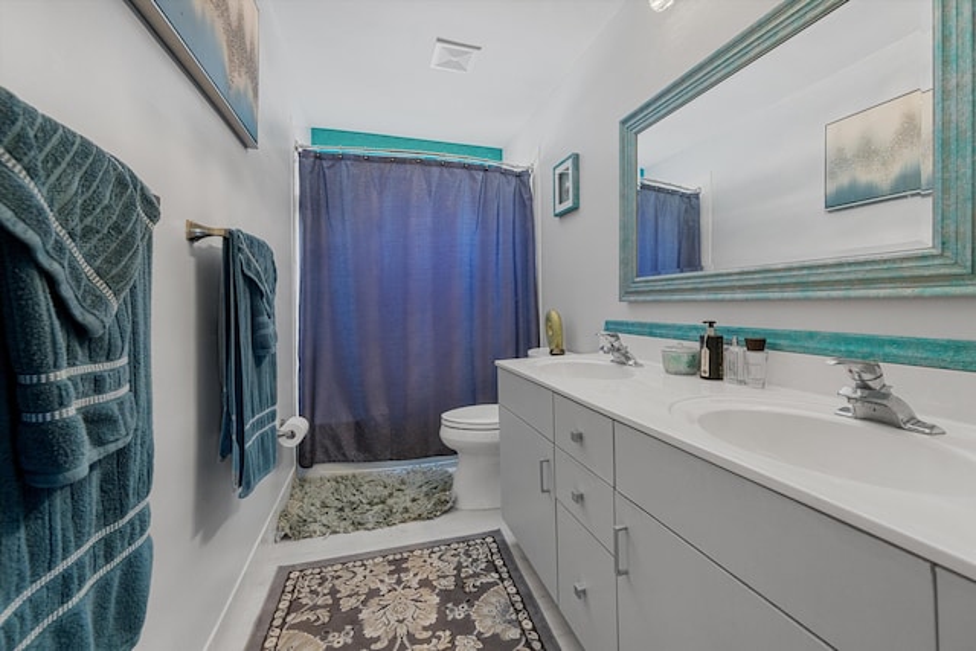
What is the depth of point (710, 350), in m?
1.199
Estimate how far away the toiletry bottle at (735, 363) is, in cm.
114.2
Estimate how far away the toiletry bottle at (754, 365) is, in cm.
108.3
